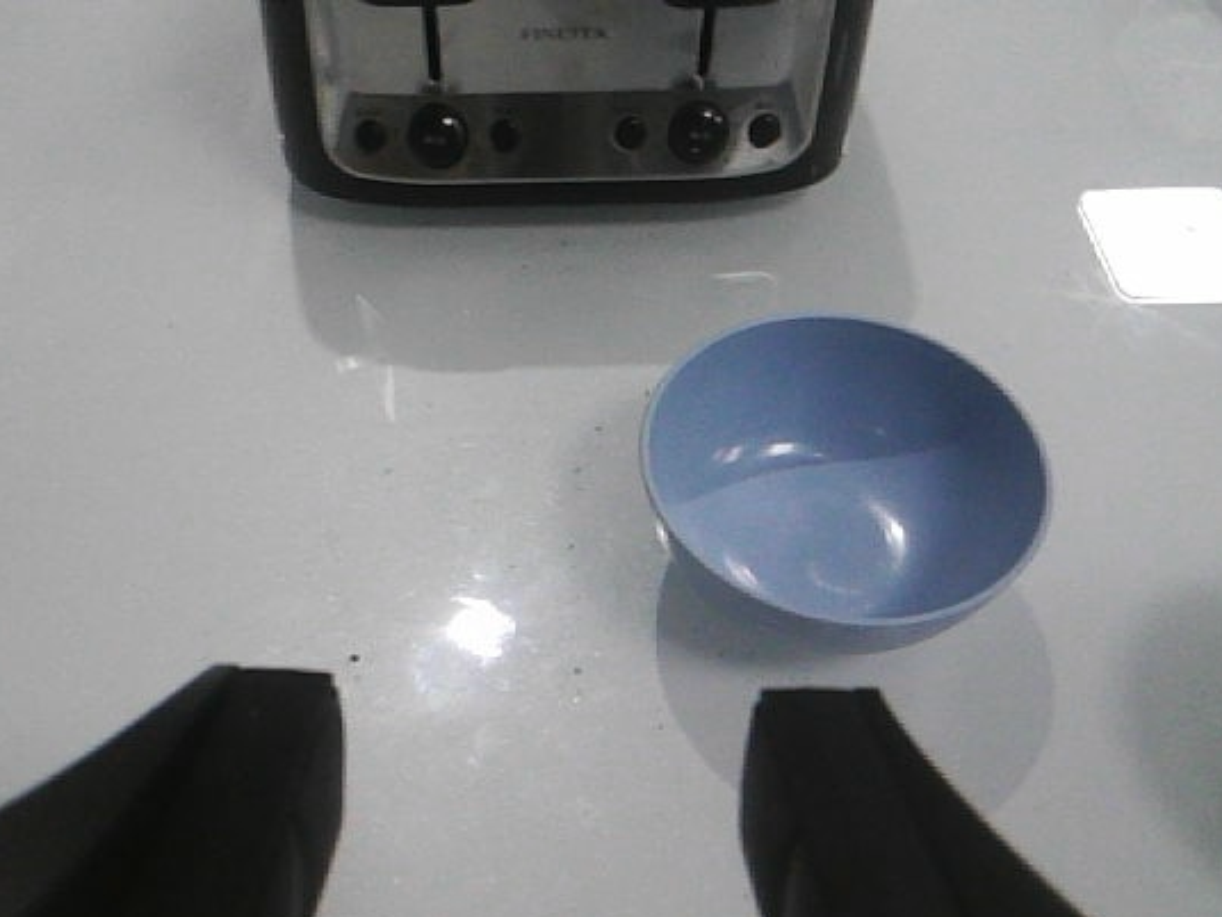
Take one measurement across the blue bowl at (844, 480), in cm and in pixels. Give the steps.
Real size ≈ 13.2 cm
Edges: (650, 404), (1034, 549)
Apparent size = sqrt((1034 - 650)^2 + (549 - 404)^2) = 410 px
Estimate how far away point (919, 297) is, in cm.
50.2
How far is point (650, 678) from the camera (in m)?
0.39
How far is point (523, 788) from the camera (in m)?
0.36
